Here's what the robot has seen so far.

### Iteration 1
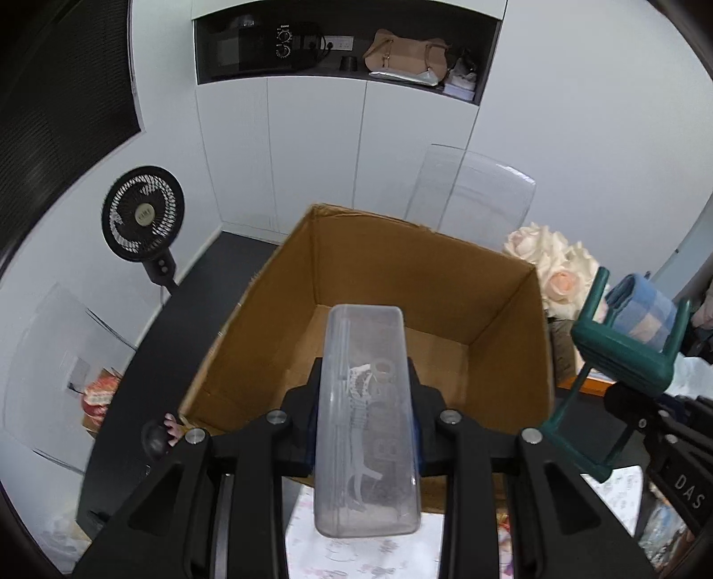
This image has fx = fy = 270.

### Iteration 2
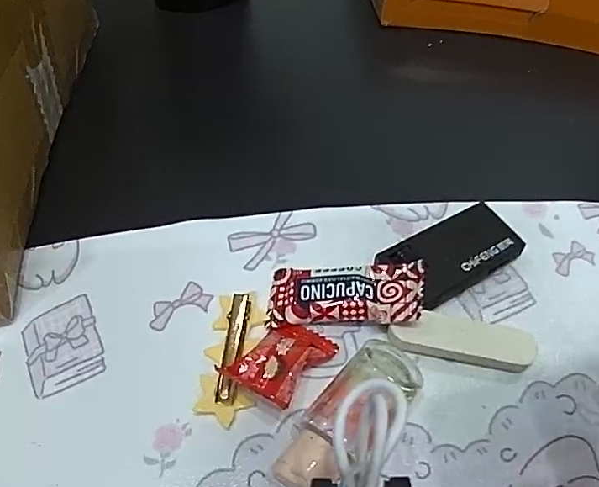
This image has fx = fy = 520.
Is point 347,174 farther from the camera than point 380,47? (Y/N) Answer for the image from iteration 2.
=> N.
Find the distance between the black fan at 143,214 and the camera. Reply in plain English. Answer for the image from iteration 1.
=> The camera is separated from the black fan at 143,214 by 44.0 centimeters.
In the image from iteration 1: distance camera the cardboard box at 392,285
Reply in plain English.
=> Measured from the camera, the cardboard box at 392,285 is 37.5 centimeters away.
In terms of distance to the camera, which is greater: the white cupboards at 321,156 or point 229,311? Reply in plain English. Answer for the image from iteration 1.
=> Between point 229,311 and the white cupboards at 321,156, the one that lies farther from the camera is the white cupboards at 321,156.
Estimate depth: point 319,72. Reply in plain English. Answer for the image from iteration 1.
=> Point 319,72 has a depth from the camera of 84.7 centimeters.
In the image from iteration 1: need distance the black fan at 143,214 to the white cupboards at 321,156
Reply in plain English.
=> The distance of the black fan at 143,214 from the white cupboards at 321,156 is about 79.8 centimeters.
